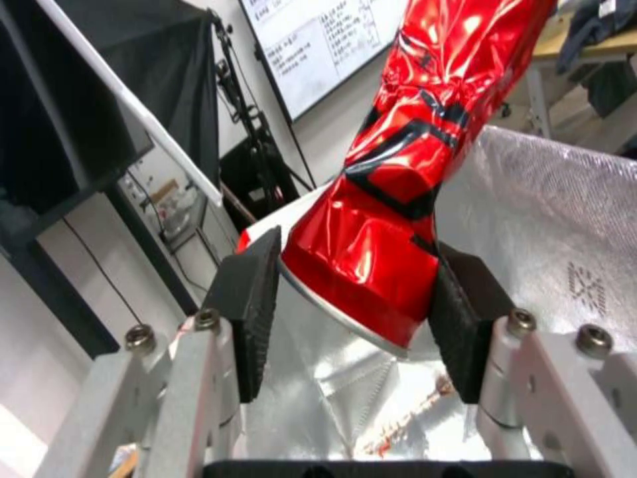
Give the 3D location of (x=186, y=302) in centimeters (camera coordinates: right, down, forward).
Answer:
(-52.5, 18.3, 126.6)

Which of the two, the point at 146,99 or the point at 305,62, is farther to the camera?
the point at 305,62

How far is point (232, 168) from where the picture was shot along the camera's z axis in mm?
2485

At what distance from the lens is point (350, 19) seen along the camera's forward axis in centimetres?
221.6

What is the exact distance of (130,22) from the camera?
0.963 m

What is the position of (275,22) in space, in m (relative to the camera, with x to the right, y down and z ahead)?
(-0.293, -1.064, 2.099)

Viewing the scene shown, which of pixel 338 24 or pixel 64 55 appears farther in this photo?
pixel 338 24

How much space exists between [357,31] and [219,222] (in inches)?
54.50

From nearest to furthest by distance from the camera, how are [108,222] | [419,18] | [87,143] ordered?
[419,18] < [87,143] < [108,222]

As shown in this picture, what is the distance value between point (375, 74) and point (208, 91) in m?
1.827

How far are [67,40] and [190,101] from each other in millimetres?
351

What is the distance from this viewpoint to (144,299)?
108.6 cm

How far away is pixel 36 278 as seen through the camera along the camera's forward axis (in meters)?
0.645

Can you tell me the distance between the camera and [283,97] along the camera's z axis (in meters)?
2.226

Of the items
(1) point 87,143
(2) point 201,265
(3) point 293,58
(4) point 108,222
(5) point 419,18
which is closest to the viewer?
(5) point 419,18

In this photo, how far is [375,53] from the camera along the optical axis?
7.669ft

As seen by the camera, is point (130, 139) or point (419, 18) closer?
point (419, 18)

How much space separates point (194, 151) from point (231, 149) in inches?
57.47

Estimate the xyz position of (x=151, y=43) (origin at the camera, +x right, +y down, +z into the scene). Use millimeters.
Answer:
(-524, -458, 993)

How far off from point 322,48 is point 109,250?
171.0cm

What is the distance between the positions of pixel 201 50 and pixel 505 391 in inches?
47.53

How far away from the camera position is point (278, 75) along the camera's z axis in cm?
218.1

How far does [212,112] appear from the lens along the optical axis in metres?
1.097
